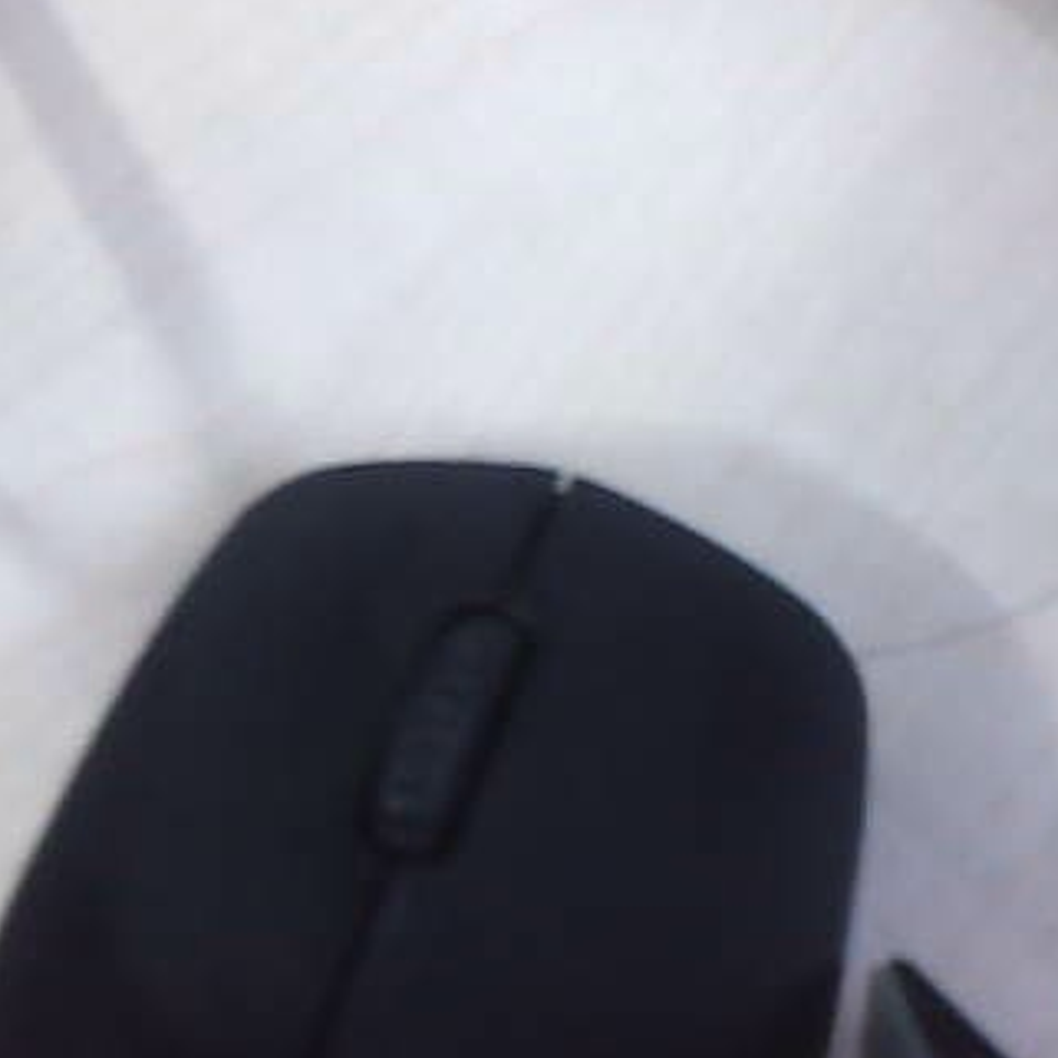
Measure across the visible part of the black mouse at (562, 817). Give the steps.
Actual size ≈ 6.2 cm
Endpoints: (57, 817), (861, 817)
Apparent size = 861 - 57 = 804 px
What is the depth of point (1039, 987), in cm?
11.8
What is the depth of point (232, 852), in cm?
10.9
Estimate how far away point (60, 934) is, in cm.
11.1
